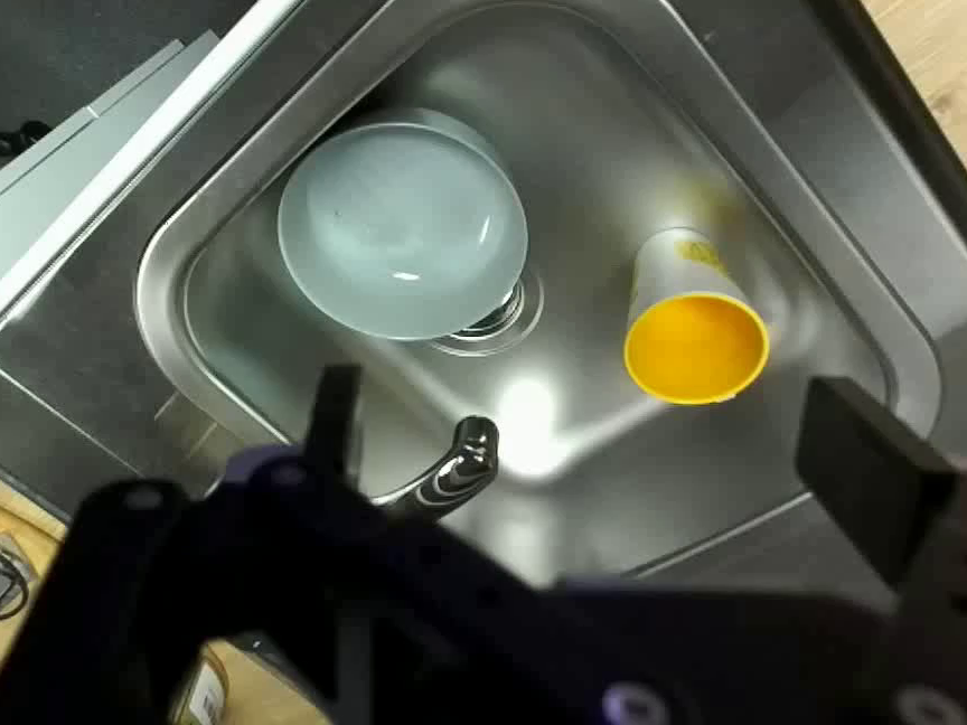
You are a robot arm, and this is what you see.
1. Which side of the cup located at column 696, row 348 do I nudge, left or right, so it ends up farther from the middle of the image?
Left.
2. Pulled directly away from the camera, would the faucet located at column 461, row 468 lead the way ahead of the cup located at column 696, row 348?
No.
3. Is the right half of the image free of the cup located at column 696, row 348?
No.
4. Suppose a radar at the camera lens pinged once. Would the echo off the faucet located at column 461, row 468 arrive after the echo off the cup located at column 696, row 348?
No.
